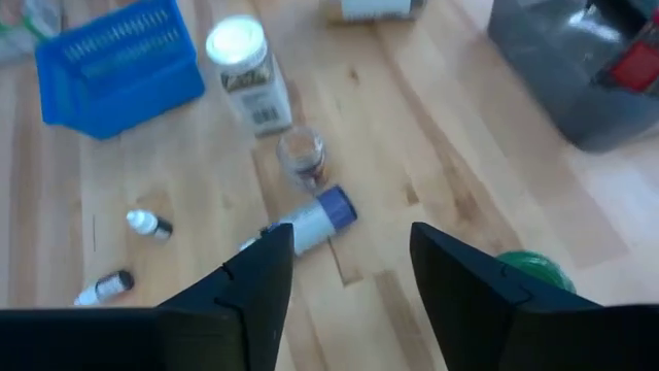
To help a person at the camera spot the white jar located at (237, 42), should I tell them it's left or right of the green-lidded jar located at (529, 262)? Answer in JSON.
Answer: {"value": "left"}
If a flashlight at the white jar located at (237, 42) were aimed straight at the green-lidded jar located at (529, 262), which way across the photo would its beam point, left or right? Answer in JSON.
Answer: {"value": "right"}
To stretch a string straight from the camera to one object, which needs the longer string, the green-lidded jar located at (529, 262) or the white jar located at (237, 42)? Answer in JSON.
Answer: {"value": "the white jar"}
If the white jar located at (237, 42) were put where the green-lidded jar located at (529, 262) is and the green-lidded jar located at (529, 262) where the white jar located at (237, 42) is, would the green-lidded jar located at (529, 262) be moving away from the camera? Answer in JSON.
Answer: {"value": "yes"}
